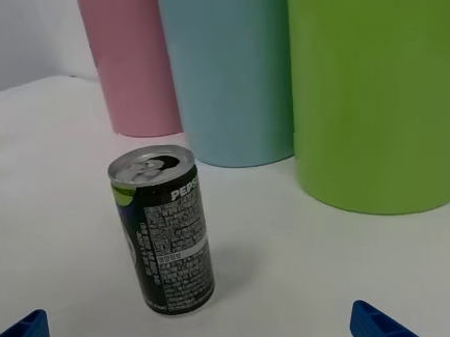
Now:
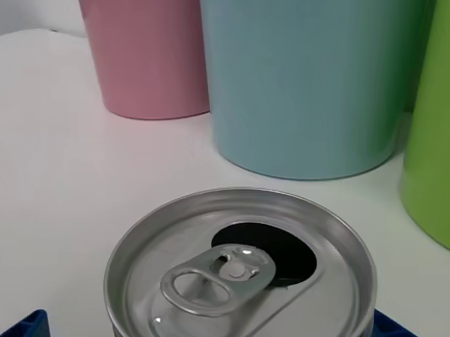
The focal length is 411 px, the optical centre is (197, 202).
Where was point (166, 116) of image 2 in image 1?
[155, 132]
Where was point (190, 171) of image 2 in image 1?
hidden
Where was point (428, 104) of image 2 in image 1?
[295, 110]
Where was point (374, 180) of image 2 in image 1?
[284, 163]
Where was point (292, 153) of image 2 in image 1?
[229, 147]
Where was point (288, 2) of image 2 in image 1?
[212, 57]
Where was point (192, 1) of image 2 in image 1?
[167, 55]
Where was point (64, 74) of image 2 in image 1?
[82, 108]
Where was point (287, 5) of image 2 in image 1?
[212, 58]
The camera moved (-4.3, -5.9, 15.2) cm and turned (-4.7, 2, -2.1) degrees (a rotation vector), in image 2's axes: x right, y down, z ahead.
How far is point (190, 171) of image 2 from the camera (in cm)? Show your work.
Match in image 1: hidden, so can't triangulate
Estimated depth ≈ 30.9 cm
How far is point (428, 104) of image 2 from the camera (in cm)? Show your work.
Match in image 1: (295, 110)
Lens distortion: small
Without the rotation = (295, 110) rotated by (4.7, -2, 2.1) degrees = (286, 78)
Parallax in x = 286 − 428 = -142 px
Pixels from centre = 286 − 197 = 89 px
Depth = (focal length × move right − pixels from centre × move ahead) ÷ parallax = (411 × (-4.3) − 89 × 15.2) ÷ (-142) = (-1767.3 − 1352.8) ÷ (-142) = -3120.1 ÷ (-142) = 22.0 cm
